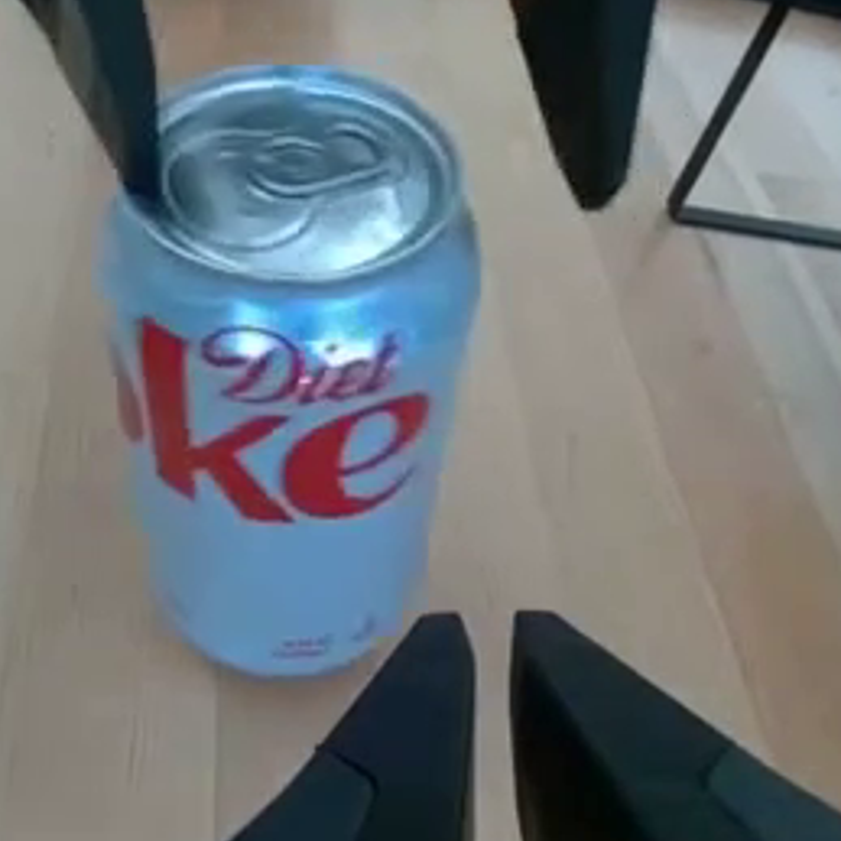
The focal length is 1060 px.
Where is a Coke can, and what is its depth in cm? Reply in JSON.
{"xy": [293, 277], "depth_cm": 15.7}
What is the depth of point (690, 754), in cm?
7.5
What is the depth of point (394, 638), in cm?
26.4
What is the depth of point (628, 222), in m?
0.423
